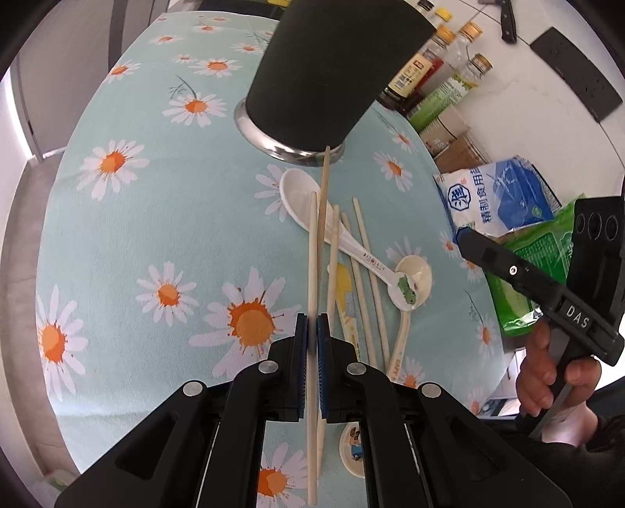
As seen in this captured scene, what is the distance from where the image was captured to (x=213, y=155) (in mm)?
166

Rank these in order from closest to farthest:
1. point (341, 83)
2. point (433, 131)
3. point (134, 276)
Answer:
point (134, 276), point (341, 83), point (433, 131)

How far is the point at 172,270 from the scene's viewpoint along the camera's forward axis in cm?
12.6

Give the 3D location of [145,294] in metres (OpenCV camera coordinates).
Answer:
(-0.096, 0.019, 0.113)

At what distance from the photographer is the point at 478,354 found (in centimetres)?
22.5

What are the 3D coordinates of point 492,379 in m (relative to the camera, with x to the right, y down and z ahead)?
(0.237, 0.157, 0.226)

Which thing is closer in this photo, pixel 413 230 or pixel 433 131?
pixel 413 230

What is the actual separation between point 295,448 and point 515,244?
1.183 ft

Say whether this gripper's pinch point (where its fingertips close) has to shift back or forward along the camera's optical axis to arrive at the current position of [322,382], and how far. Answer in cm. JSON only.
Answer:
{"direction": "back", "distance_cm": 5.5}

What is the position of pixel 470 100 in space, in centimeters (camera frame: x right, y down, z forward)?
(28.0, -28.8, 29.1)

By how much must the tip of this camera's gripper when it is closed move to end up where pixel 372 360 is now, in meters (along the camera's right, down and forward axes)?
(0.042, 0.035, 0.027)

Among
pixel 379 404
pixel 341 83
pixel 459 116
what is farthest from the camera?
pixel 459 116

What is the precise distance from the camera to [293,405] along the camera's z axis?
6.7cm

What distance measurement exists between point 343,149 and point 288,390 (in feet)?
0.765

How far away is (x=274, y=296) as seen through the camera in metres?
0.149

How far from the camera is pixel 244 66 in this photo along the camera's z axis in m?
0.233

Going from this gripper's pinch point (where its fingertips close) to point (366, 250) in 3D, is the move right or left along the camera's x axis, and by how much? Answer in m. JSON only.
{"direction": "right", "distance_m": 0.041}

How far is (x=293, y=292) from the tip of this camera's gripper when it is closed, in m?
0.032

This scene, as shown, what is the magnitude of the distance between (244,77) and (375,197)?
0.218 meters

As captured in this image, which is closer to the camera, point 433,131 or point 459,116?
point 459,116

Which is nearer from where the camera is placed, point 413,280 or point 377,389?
point 377,389

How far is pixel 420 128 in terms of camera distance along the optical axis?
34.5 cm

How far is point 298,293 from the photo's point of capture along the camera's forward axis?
157 millimetres

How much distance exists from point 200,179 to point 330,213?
0.100 metres

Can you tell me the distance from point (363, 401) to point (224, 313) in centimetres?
9.5

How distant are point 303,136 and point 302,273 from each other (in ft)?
0.371

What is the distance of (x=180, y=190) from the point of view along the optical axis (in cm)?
14.4
